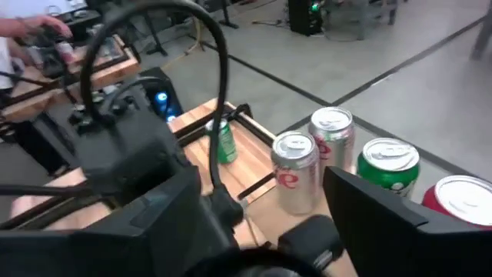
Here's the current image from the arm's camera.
(1) In top-left-origin pixel coordinates, would checking whether the y of the red can located at (458, 197) exceeds the y of the silver can located at (294, 151) return true?
Solution: yes
(2) Suppose the frame gets spun around a half turn. Would the silver can located at (294, 151) then be to the left or right of the red can located at (458, 197)?
Solution: right
(3) Which way, right or left in the camera's view, would the silver can located at (294, 151) move if kicked on the side turned away from the red can located at (458, 197)?
Solution: right
